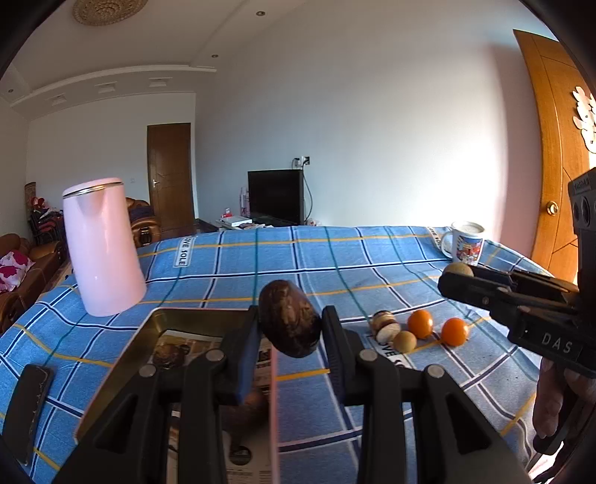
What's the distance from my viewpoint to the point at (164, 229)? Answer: 3822 millimetres
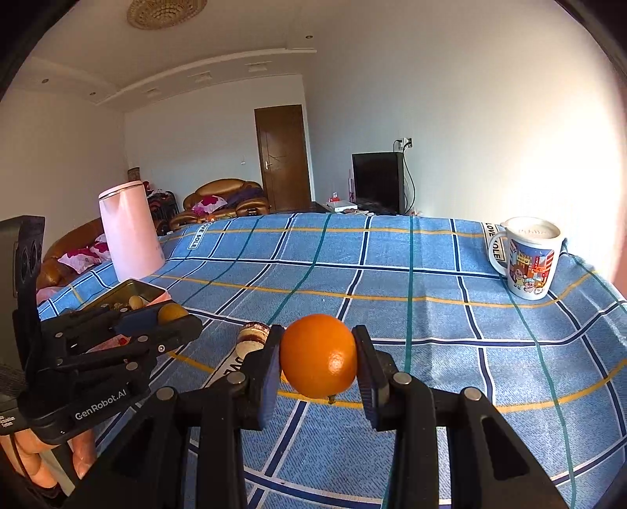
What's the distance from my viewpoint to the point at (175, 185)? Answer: 3602 millimetres
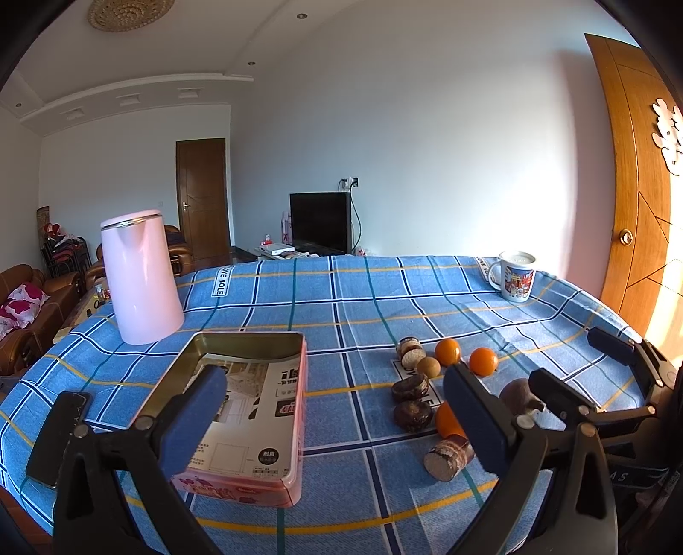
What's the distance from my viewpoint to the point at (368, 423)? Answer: 230 millimetres
